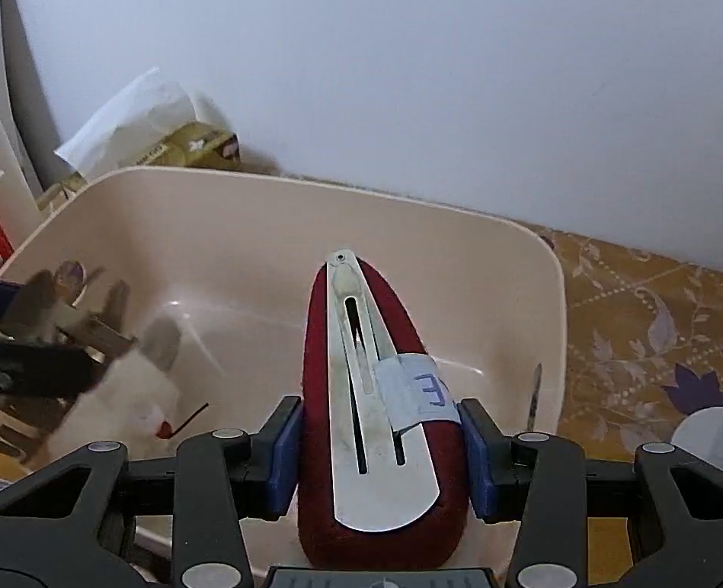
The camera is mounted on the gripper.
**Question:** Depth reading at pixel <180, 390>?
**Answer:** 34.7 cm

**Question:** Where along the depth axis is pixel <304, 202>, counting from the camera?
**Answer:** 32.1 cm

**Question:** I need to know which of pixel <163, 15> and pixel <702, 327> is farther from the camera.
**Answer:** Pixel <163, 15>

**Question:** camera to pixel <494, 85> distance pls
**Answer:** 39.7 cm

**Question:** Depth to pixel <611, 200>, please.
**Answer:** 41.0 cm

